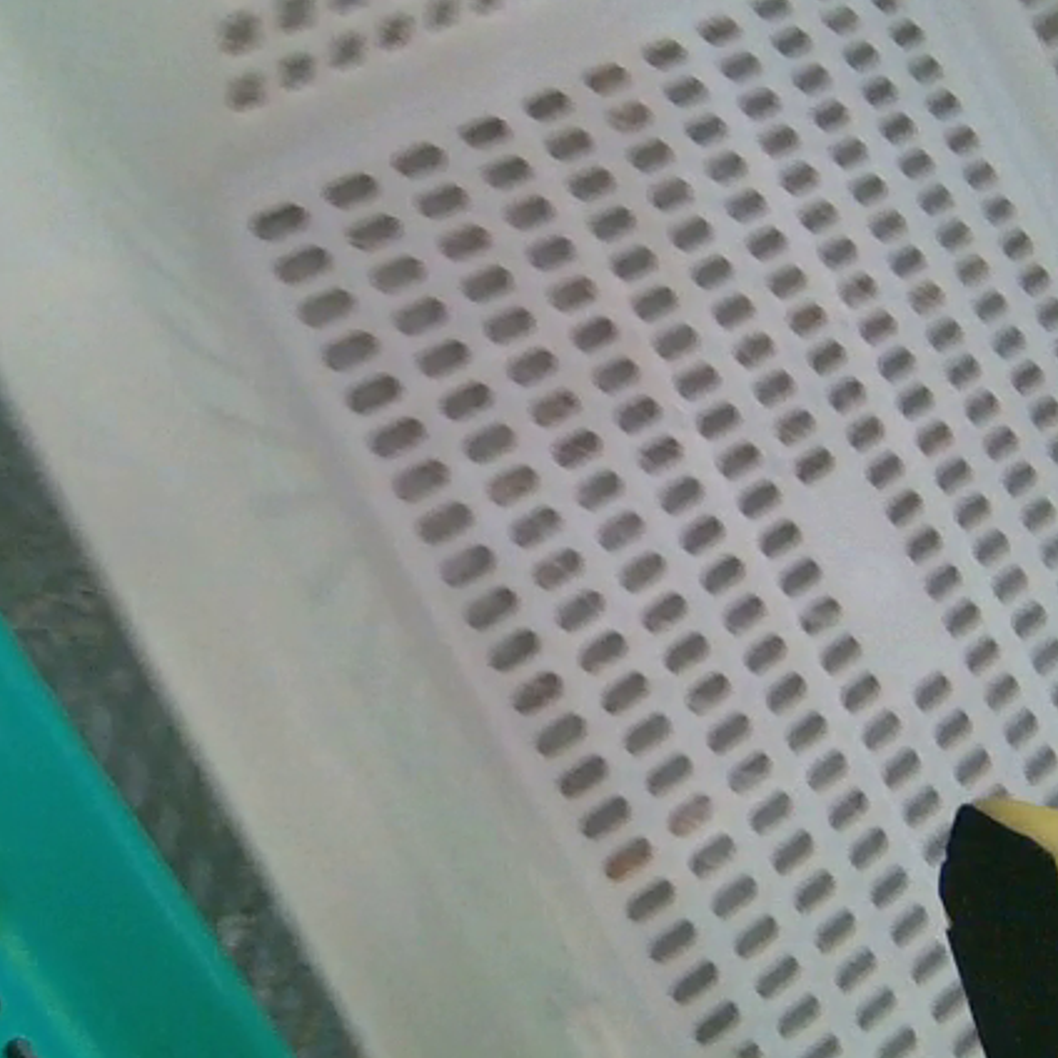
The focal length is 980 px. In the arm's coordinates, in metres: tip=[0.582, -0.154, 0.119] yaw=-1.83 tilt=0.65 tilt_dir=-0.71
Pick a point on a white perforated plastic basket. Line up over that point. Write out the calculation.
White perforated plastic basket: pixel (625, 363)
Where the gripper would land: (457, 852)
Error right in the picture ≈ 0.063 m
Error up in the picture ≈ 0.074 m
Picture right, in the arm's axes = (cos(yaw), sin(yaw)) = (cos(-1.83), sin(-1.83)) = (-0.256, -0.967)
Picture up, in the arm's axes = (-sin(yaw), cos(yaw)) = (0.967, -0.256)
Move = error right × picture right + error up × picture up = 0.063 × (-0.256, -0.967) + 0.074 × (0.967, -0.256) = (0.055, -0.080) m
Goal = tip + move = (0.582, -0.154) + (0.055, -0.080) = (0.637, -0.234) m
Distance to move = √(0.055² + (-0.080)²) = 0.097 m
Lined up before the move (within 0.02 m)? 0.097 ≥ 0.02, so no
